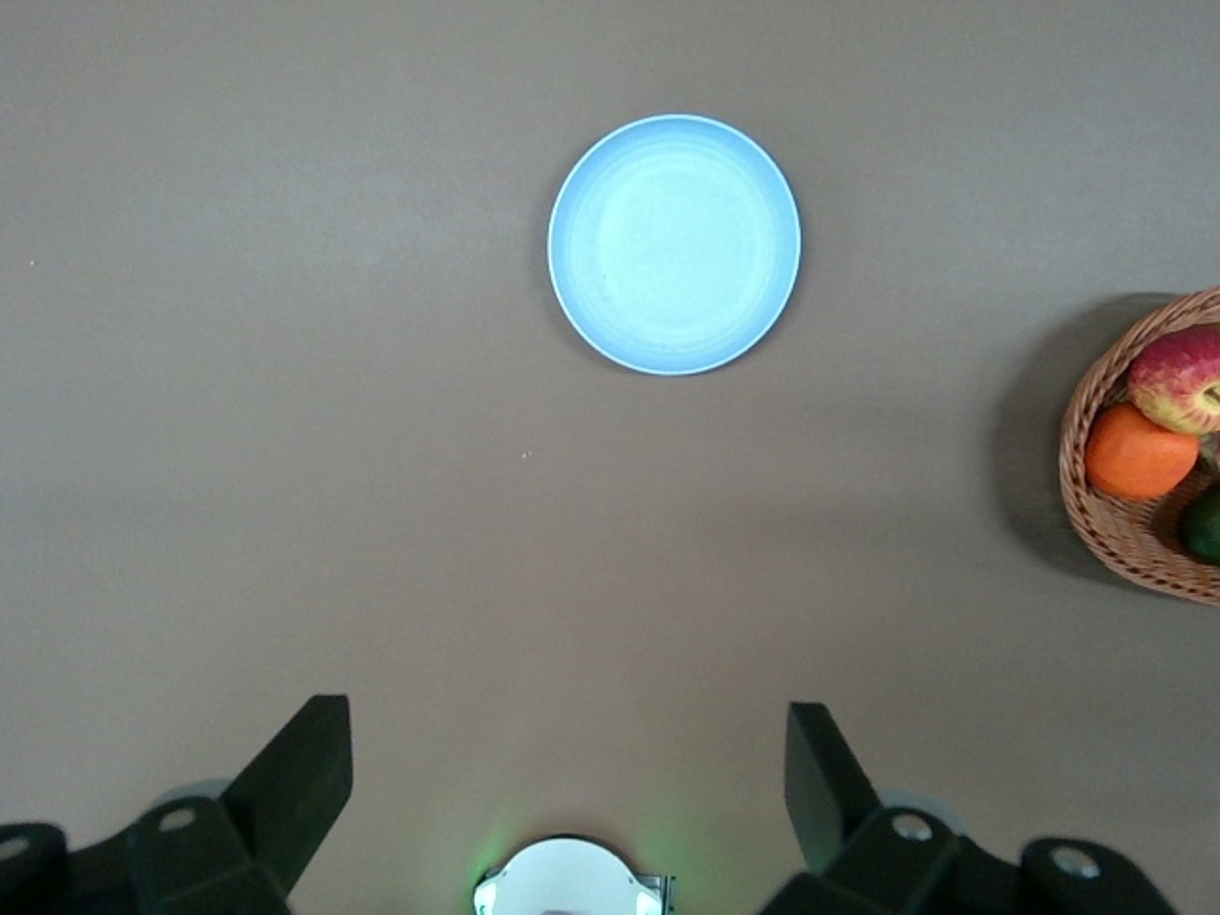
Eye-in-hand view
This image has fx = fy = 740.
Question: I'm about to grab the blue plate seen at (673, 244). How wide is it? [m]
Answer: 0.200 m

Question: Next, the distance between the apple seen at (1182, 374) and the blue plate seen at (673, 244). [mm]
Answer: 372 mm

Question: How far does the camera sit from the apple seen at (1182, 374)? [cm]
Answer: 50.0 cm

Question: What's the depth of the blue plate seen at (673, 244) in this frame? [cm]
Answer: 59.6 cm

